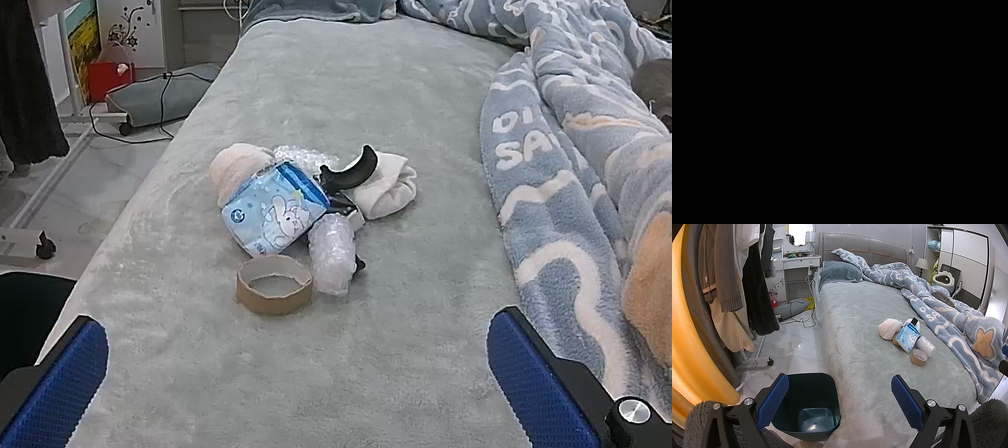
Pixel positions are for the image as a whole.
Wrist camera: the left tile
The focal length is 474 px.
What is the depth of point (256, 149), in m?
0.408
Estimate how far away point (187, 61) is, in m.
2.079
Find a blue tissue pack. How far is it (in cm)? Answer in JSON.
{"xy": [273, 215], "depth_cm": 37.5}
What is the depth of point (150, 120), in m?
1.569
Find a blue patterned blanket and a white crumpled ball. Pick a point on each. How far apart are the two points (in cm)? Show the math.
Blue patterned blanket: at (667, 153), depth ≈ 24.8 cm
White crumpled ball: at (238, 165), depth ≈ 40.2 cm
Offset across the image ≈ 30.2 cm
Depth offset = 40.2 - 24.8 = 15.4 cm
Distance = sqrt(offset across the image^2 + depth offset^2) = sqrt(30.2^2 + 15.4^2) = 33.9 cm
